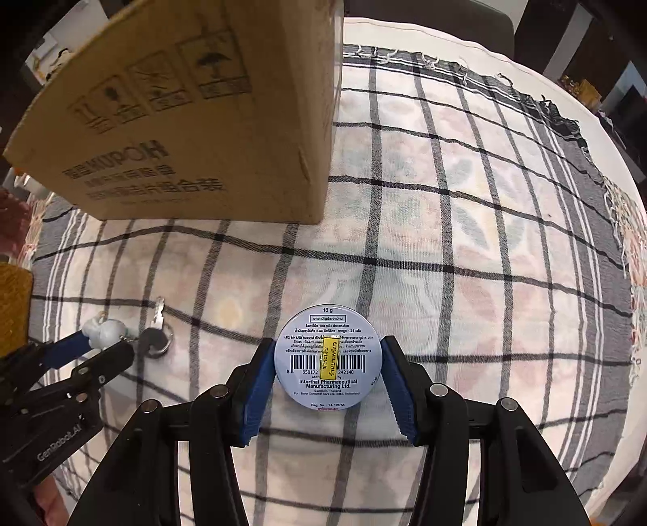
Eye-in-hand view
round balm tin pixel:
(x=328, y=356)
